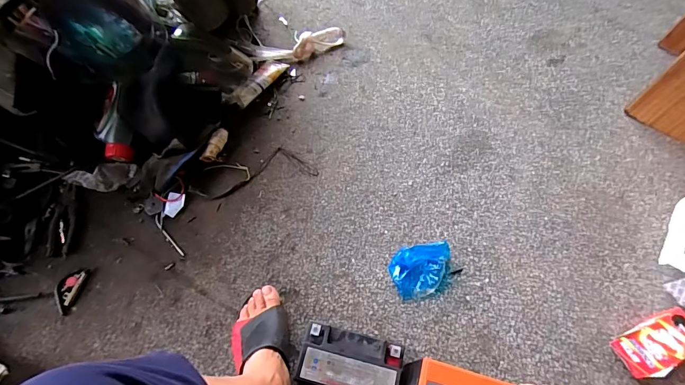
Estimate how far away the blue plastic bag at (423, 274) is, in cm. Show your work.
Edge pixels: (387, 269), (449, 269)
Physical span ≈ 11.0 cm
Span in the image = 449 - 387 = 62 px
Focal length ≈ 380 px
Distance from the camera = focal length × physical span / span in the image = 380 × 11.0 / 62 = 67.4 cm
